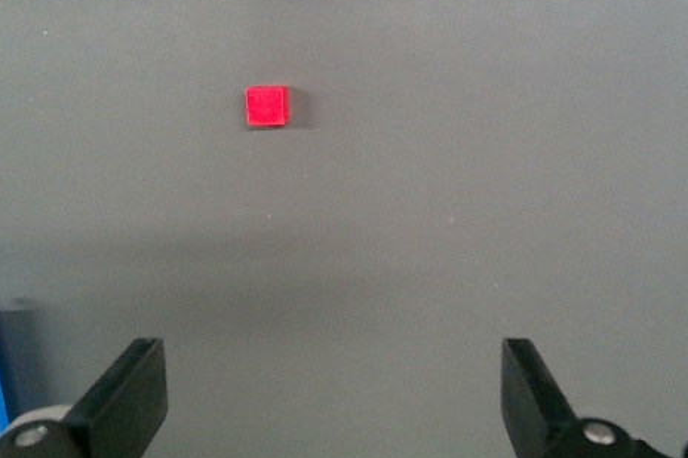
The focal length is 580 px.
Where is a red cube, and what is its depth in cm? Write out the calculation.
Pixel: (269, 105)
Edge pixels: (245, 106), (289, 106)
Size in the image = 289 − 245 = 44 px
Physical size ≈ 4.5 cm
Distance = focal length × physical size / size in the image = 580 × 4.5 / 44 = 59.3 cm
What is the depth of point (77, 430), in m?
0.114
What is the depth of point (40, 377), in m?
0.639
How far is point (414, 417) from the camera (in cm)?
63.4
